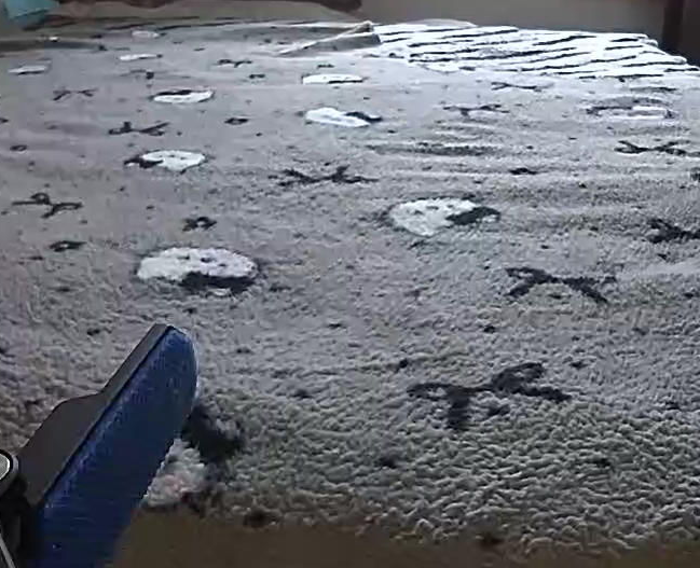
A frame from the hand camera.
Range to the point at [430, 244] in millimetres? 534mm
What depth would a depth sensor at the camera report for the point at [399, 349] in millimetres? 407mm
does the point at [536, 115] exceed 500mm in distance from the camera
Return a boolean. true
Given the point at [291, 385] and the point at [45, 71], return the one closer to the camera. the point at [291, 385]
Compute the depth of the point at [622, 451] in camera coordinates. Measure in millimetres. 315mm
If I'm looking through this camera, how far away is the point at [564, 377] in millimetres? 370mm
